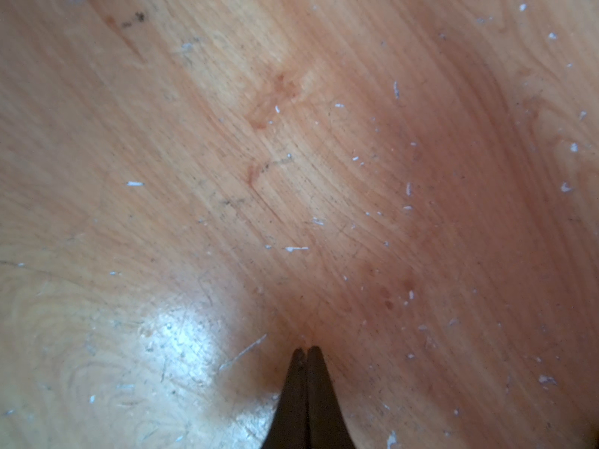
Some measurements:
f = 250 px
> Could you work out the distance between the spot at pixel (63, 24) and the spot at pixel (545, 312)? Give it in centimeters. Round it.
23 cm
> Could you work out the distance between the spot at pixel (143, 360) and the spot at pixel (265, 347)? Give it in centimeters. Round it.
5 cm
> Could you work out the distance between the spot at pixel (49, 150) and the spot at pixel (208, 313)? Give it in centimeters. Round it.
8 cm
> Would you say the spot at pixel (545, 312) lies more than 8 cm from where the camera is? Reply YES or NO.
YES
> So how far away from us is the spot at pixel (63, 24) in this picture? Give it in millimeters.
97 mm
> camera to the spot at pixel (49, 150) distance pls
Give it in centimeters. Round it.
10 cm
